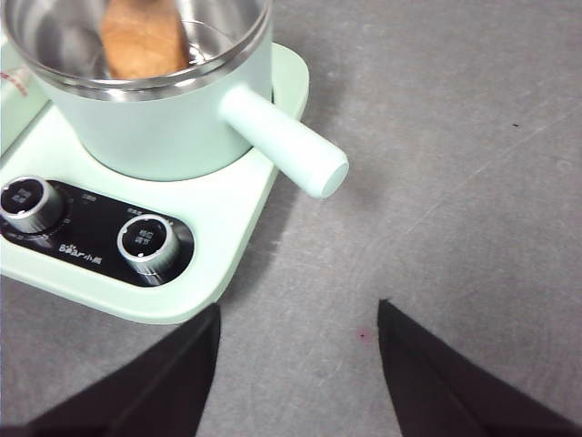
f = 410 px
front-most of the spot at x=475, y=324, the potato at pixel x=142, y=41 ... the potato at pixel x=142, y=41
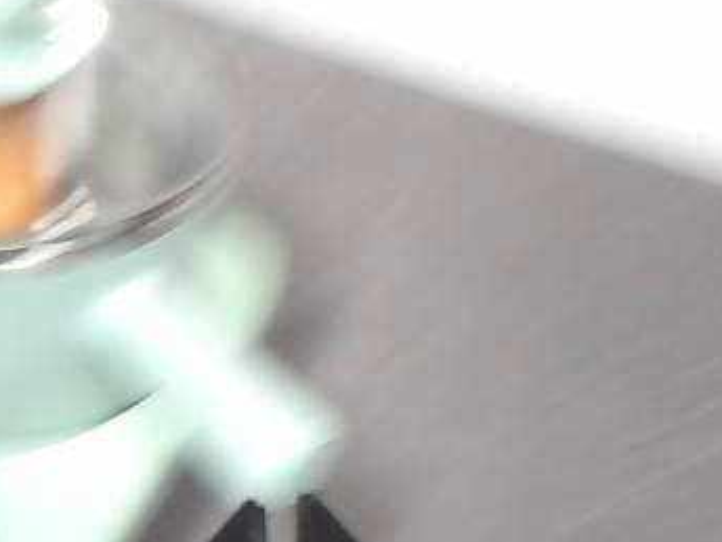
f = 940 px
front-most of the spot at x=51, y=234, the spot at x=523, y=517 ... the spot at x=51, y=234
